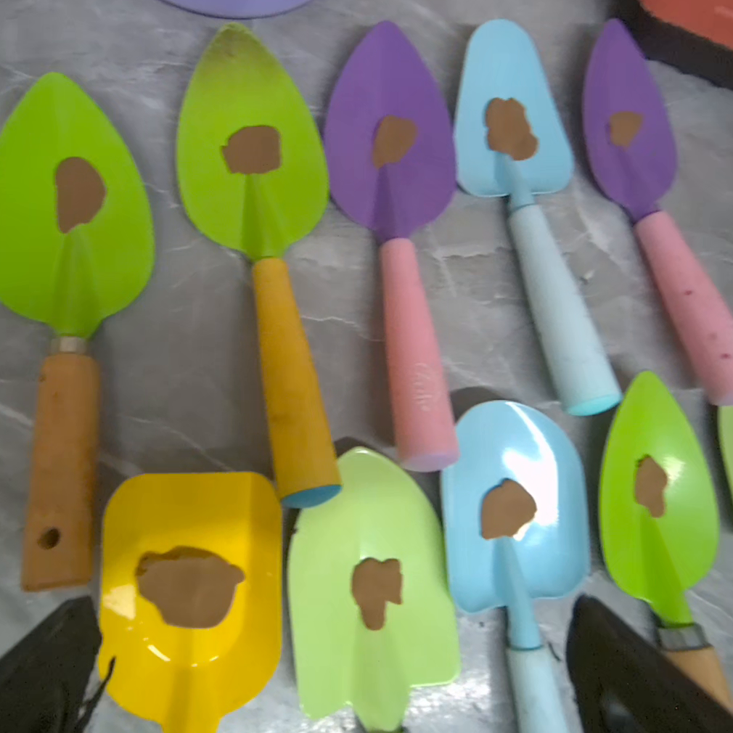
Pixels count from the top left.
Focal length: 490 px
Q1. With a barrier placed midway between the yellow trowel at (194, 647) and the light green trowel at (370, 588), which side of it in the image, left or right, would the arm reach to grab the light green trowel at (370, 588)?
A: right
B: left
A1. A: right

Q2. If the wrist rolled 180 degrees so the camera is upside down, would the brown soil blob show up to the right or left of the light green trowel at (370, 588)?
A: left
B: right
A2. B: right

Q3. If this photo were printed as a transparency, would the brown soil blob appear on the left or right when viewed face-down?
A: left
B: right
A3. B: right

